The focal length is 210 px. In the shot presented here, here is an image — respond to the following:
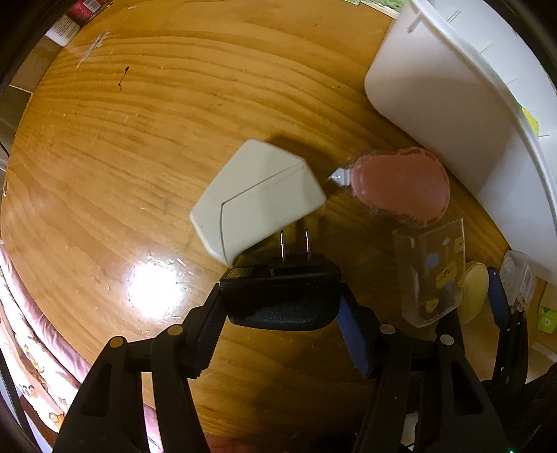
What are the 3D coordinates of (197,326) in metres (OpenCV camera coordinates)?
(-0.032, 0.037, 0.074)

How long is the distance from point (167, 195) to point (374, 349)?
13.8 cm

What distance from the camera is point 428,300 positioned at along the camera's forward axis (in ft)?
0.404

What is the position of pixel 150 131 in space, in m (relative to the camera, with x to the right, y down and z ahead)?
(-0.091, -0.072, 0.119)

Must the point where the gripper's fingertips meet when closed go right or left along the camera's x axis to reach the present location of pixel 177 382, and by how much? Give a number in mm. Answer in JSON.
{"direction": "left", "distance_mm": 29}

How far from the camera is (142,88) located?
115 mm

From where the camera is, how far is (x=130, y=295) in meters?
0.128

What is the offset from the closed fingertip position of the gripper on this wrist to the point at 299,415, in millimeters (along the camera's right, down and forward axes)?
(18, 125, 6)

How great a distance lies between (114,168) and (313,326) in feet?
0.566

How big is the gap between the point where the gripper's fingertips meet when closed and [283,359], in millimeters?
53

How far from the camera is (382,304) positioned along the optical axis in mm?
134

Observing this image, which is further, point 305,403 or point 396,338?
point 305,403

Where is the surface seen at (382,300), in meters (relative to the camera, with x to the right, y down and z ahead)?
(0.074, 0.048, 0.134)

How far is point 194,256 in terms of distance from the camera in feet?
0.416

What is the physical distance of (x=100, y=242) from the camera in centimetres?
12.4

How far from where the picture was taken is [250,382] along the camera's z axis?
13.2cm

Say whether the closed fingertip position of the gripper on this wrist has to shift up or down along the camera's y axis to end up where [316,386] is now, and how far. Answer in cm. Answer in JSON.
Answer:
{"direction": "down", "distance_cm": 8.4}

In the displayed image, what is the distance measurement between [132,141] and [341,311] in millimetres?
175

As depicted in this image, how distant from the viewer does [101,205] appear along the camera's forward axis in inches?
4.82

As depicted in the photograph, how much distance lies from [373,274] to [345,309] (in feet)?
0.174

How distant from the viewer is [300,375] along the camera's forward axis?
5.19 inches

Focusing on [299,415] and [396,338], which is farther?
[299,415]

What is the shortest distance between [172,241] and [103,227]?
68mm

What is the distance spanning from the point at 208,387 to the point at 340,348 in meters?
0.111
